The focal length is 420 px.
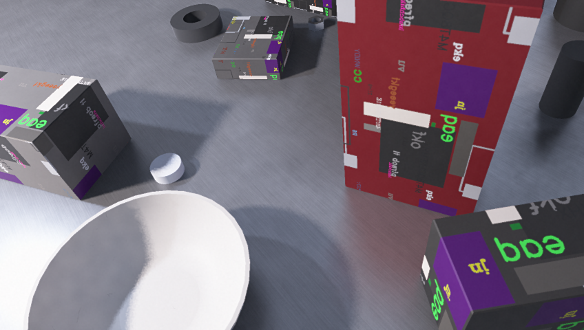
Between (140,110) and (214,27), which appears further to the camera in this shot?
(214,27)

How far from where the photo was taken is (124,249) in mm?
333

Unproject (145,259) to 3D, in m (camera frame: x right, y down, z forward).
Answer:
(-0.117, 0.076, 0.335)

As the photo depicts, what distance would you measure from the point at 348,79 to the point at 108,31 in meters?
0.467

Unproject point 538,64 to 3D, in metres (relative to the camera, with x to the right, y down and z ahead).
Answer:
(0.259, -0.106, 0.441)

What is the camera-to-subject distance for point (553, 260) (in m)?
0.222

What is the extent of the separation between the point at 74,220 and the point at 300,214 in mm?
205

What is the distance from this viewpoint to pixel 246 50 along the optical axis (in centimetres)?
47.6

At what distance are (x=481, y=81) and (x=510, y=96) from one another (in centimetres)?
1.8

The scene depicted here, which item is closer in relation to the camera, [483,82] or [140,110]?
[483,82]

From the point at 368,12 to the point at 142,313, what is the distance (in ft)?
0.842

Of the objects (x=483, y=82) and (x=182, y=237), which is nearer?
(x=483, y=82)

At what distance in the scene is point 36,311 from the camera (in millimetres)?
280

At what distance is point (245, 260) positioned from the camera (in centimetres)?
28.0

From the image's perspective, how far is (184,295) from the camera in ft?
1.025

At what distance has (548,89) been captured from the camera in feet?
1.246

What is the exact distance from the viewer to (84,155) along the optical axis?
38.7cm
